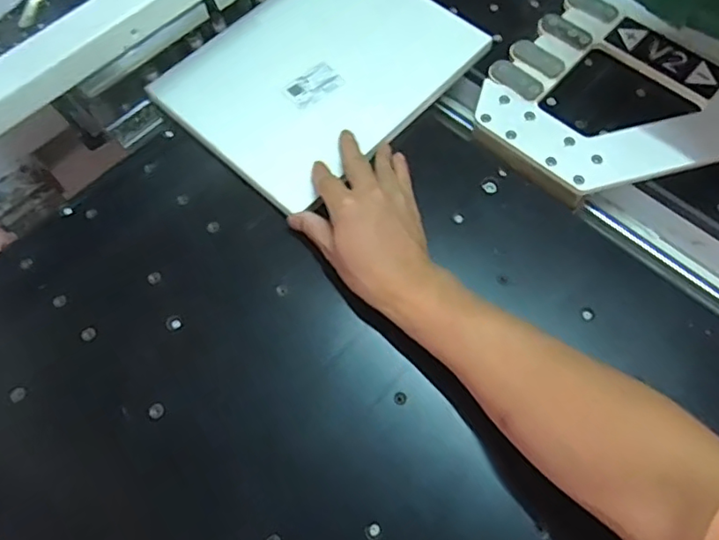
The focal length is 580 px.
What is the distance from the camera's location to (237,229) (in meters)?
0.56

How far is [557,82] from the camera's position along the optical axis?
595 mm

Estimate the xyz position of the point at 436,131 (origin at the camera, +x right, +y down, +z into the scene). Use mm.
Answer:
(82, -146, 597)

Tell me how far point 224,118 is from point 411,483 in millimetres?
386

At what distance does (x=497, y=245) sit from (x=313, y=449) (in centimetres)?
24.3

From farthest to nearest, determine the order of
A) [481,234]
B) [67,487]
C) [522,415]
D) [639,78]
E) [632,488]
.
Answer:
[639,78] > [481,234] > [67,487] > [522,415] > [632,488]

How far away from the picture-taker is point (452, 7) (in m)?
0.65

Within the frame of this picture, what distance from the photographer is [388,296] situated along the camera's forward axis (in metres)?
0.48

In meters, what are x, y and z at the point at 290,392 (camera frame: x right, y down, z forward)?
(-0.056, 0.099, 0.497)

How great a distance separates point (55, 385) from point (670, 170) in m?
0.59

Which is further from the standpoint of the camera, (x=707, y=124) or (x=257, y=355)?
(x=707, y=124)

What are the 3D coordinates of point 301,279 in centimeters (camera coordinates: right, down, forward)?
(-5.1, 0.6, 53.5)

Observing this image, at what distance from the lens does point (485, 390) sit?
438 mm

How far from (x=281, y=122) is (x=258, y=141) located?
0.103 ft

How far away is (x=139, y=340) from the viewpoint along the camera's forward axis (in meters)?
0.53

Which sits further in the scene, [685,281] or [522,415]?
[685,281]

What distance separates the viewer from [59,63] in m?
0.49

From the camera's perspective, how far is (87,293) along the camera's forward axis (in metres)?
0.55

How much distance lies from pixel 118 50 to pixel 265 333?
28.5 cm

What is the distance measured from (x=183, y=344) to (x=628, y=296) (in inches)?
15.52

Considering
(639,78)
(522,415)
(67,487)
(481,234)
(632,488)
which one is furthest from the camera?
(639,78)

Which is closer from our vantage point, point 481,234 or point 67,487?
point 67,487

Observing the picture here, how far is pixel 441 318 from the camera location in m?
0.46
